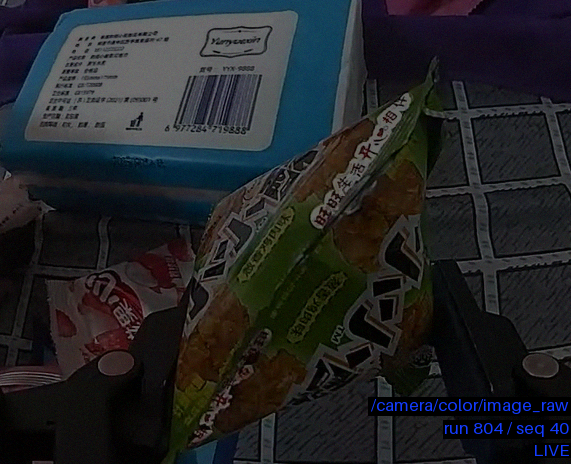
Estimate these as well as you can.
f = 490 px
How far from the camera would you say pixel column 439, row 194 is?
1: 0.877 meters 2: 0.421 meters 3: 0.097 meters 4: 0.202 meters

4

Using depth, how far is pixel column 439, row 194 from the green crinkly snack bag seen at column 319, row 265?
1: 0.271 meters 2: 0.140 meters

2

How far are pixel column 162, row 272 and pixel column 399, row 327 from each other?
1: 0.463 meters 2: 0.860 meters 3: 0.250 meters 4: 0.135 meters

4

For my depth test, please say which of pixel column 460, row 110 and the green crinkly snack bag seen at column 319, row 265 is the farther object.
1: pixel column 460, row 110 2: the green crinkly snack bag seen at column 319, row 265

1

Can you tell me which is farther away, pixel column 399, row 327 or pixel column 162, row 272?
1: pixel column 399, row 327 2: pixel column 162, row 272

2

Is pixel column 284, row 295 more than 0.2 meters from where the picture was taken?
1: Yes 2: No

2

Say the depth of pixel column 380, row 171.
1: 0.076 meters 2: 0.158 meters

1

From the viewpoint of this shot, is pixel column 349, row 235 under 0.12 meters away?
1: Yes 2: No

1

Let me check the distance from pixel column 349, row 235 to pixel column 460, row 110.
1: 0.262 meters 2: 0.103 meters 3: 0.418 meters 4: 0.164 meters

4

